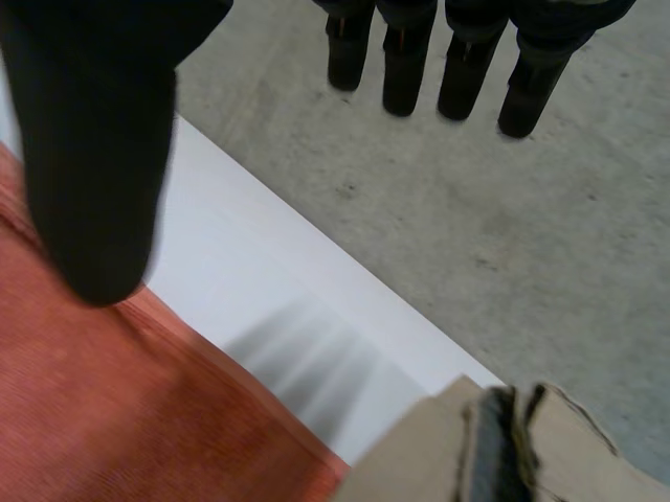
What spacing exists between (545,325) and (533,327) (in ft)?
0.049

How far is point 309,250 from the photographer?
1.935ft

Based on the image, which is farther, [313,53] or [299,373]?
[313,53]

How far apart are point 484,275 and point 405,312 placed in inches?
4.66

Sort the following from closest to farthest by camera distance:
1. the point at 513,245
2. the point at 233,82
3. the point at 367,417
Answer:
the point at 367,417 < the point at 513,245 < the point at 233,82

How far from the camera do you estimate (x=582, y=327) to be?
1.651 ft

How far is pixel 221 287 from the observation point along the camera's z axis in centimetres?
48.0

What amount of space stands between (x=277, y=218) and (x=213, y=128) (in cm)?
17.9

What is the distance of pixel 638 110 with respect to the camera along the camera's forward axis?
1.469 feet

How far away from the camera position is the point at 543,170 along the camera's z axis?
1.603 ft

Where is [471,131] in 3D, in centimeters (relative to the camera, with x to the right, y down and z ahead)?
(17.4, -14.4, 50.9)

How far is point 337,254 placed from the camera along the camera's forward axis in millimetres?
604

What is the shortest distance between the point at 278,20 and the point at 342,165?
22.2 cm

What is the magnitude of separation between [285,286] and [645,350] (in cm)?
44.0

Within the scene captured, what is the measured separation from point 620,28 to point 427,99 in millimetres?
212

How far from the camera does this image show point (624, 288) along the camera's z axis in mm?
481

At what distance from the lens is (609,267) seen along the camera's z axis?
0.482 m

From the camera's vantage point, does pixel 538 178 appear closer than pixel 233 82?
Yes

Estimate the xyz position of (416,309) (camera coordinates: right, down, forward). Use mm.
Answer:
(117, 85, 570)

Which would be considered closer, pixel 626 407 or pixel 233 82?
pixel 626 407

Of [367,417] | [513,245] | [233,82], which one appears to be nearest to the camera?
[367,417]

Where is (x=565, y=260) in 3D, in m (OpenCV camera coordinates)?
(0.284, 0.016, 0.497)

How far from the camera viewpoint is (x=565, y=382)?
520 mm
